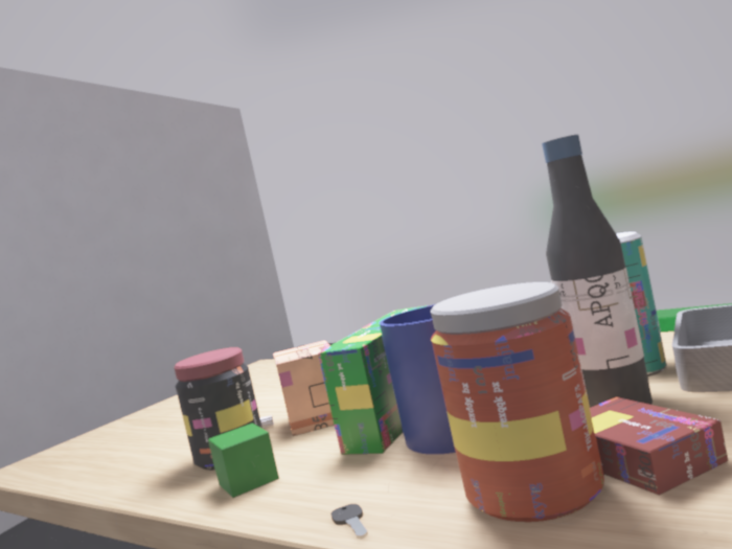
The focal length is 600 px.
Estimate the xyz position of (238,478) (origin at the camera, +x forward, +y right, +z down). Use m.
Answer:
(0.498, -0.105, 0.169)

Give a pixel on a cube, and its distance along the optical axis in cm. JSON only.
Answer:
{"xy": [244, 459], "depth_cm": 50.1}

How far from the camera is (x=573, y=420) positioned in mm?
360

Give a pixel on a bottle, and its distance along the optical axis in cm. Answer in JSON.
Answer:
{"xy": [593, 281], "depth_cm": 48.9}

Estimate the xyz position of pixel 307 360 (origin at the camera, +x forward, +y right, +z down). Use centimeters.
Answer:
(62.4, -6.0, 8.9)

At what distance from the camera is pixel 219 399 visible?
1.845 ft

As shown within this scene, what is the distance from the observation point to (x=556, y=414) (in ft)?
1.17

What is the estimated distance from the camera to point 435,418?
0.49 m

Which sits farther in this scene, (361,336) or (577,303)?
(361,336)

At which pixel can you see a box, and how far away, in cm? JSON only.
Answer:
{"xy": [303, 388], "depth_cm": 62.4}

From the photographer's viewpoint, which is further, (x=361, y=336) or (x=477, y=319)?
(x=361, y=336)

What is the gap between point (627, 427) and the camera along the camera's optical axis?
40.3cm

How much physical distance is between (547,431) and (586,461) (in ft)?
0.11

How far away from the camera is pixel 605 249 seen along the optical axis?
1.599 feet

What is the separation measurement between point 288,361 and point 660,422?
0.35 meters

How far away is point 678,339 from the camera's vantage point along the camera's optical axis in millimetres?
543

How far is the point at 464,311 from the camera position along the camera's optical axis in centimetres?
36.1

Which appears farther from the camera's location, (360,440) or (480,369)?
(360,440)

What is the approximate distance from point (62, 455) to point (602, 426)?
0.65 meters

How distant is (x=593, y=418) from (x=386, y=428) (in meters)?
0.18
